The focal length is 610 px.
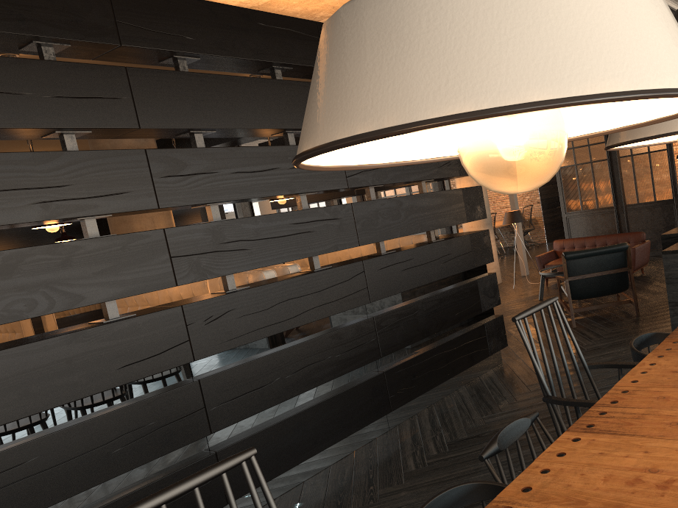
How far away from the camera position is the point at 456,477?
3.33 meters

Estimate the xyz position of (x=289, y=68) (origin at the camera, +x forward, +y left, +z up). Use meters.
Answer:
(4.08, 0.28, 1.14)

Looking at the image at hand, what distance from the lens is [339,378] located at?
4.10 m

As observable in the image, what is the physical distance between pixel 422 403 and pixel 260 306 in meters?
1.57

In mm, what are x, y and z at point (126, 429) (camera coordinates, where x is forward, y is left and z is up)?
(3220, 904, -801)

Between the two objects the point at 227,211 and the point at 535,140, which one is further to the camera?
the point at 227,211

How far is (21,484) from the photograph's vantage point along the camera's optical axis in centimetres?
295

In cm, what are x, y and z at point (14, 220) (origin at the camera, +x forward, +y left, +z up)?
(303, 124, 13)

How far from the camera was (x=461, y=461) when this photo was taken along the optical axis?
11.5 ft

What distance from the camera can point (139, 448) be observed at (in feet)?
10.7

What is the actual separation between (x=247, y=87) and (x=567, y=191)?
8.05m

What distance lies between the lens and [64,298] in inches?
123

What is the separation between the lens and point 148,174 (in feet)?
11.1

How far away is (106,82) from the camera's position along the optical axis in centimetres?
330

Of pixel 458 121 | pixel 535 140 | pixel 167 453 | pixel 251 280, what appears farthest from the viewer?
pixel 251 280

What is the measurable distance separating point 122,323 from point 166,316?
20 cm

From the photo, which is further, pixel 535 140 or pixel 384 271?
pixel 384 271

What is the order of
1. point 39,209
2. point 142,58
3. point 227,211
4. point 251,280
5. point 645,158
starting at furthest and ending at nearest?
point 227,211 → point 645,158 → point 251,280 → point 142,58 → point 39,209

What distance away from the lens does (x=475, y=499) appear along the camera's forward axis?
5.47 feet

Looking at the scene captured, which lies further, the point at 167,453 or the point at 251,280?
the point at 251,280

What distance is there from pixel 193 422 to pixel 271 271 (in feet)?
3.54

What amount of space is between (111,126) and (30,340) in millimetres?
994

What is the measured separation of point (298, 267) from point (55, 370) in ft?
5.11
